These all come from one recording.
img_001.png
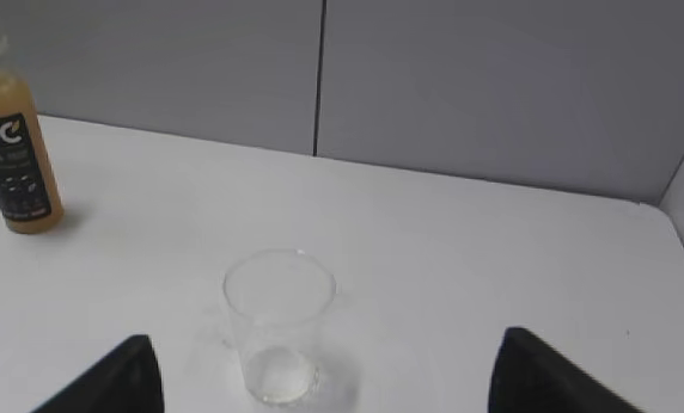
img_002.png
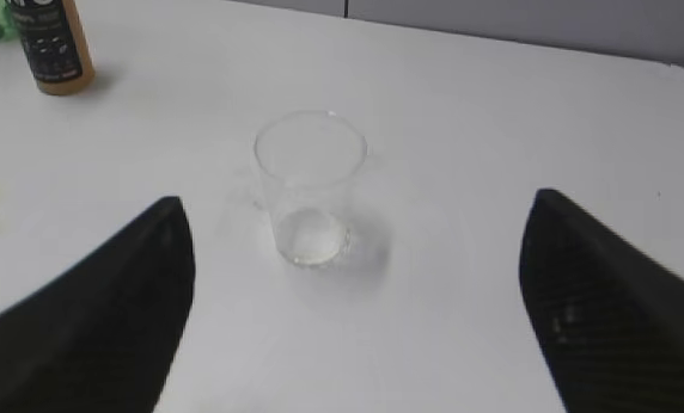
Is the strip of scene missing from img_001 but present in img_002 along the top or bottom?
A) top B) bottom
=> B)
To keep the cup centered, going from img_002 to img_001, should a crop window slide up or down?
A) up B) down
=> B)
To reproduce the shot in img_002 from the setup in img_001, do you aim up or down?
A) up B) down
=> B)
